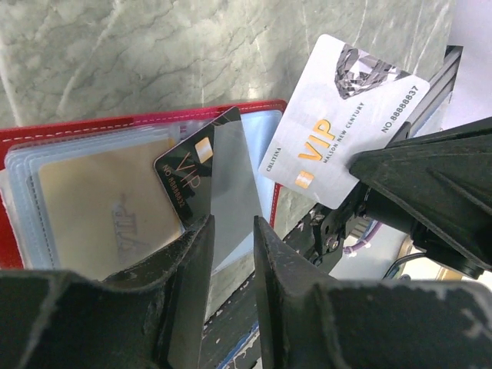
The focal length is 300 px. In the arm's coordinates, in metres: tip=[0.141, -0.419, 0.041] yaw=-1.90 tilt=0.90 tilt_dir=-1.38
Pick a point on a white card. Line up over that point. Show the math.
White card: pixel (352, 100)
Spot straight below the gripper: (213, 206)
Offset right in the image ≈ 0.051 m
Offset up in the image ≈ 0.055 m
Image right, in the arm's axes = (cos(yaw), sin(yaw)) = (cos(-1.90), sin(-1.90)) = (-0.323, -0.946)
Image up, in the arm's axes = (-sin(yaw), cos(yaw)) = (0.946, -0.323)
Move = offset right × image right + offset up × image up = 0.051 × (-0.323, -0.946) + 0.055 × (0.946, -0.323) = (0.036, -0.066) m
Goal = tip + move = (0.141, -0.419) + (0.036, -0.066) = (0.177, -0.485) m
Length of the move = √(0.036² + (-0.066)²) = 0.075 m
Lined up before the move (within 0.02 m)? 0.075 ≥ 0.02, so no
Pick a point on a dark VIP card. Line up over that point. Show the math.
Dark VIP card: pixel (183, 169)
Spot straight below the gripper: (213, 206)
Offset right in the image ≈ -0.018 m
Offset up in the image ≈ 0.028 m
Image right, in the arm's axes = (cos(yaw), sin(yaw)) = (cos(-1.90), sin(-1.90)) = (-0.323, -0.946)
Image up, in the arm's axes = (-sin(yaw), cos(yaw)) = (0.946, -0.323)
Move = offset right × image right + offset up × image up = -0.018 × (-0.323, -0.946) + 0.028 × (0.946, -0.323) = (0.032, 0.008) m
Goal = tip + move = (0.141, -0.419) + (0.032, 0.008) = (0.173, -0.411) m
Length of the move = √(0.032² + 0.008²) = 0.033 m
Lined up before the move (within 0.02 m)? 0.033 ≥ 0.02, so no
